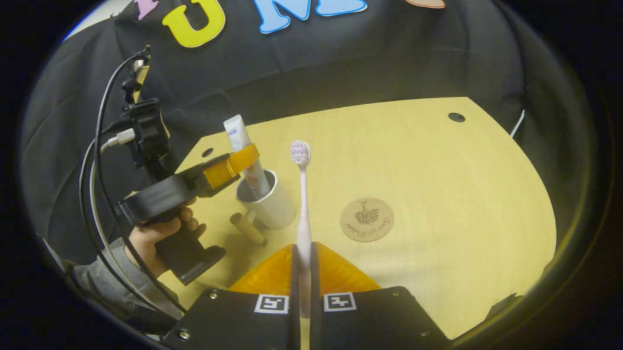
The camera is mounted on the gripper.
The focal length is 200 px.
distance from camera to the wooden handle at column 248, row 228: 24.2 cm.
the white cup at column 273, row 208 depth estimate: 26.7 cm.
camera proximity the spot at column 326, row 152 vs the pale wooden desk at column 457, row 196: The pale wooden desk at column 457, row 196.
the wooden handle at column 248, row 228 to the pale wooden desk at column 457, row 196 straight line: 35.0 cm.
